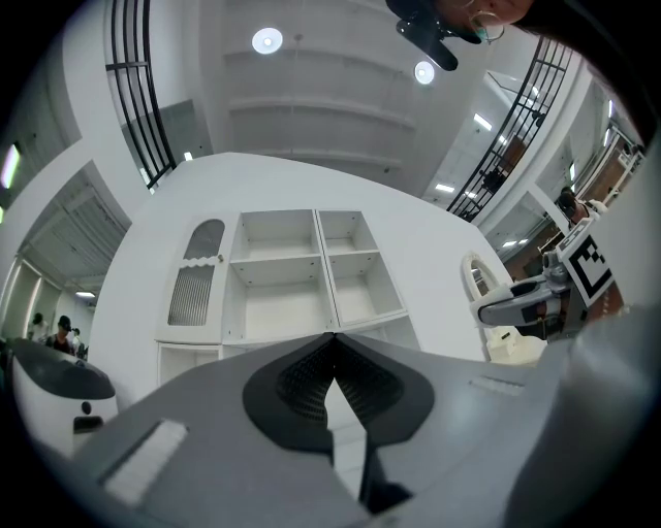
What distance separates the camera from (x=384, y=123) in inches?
122.22

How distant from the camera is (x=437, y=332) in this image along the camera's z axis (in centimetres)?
77.1

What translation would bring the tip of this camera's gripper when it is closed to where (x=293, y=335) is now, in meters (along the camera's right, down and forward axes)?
(-0.131, 0.189, 0.355)

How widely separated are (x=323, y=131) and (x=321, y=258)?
13.497ft

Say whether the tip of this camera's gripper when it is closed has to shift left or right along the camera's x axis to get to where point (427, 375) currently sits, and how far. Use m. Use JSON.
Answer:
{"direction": "right", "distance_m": 0.031}

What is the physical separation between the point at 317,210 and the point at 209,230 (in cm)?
55.5

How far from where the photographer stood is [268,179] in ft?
4.363

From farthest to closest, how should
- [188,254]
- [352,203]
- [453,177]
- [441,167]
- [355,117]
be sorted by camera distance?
[453,177] → [441,167] → [355,117] → [352,203] → [188,254]

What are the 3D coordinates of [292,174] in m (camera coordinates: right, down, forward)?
(-0.400, -0.881, 1.444)

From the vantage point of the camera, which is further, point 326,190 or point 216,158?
point 216,158

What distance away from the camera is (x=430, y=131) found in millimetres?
2959

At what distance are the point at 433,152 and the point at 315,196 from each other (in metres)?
4.604

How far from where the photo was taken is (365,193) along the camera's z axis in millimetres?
1450

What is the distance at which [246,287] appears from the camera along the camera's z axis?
73.8 centimetres

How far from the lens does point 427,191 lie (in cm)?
513.0

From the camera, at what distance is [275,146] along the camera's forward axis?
3.308 m

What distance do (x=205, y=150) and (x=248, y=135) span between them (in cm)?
117.3

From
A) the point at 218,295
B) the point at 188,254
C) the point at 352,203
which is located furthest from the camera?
the point at 352,203

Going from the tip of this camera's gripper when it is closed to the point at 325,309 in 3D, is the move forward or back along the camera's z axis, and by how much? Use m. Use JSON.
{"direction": "forward", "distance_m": 0.531}

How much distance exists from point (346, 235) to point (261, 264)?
23.65 inches

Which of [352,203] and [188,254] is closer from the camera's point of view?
[188,254]

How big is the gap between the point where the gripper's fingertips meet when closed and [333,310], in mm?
442

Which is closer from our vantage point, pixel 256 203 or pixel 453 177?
pixel 256 203

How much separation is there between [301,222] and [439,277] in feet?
3.403

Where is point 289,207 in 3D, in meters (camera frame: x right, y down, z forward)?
(-0.324, -0.409, 1.137)

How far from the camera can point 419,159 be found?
3.960 m

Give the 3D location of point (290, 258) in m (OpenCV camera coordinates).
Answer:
(-0.170, -0.010, 0.628)
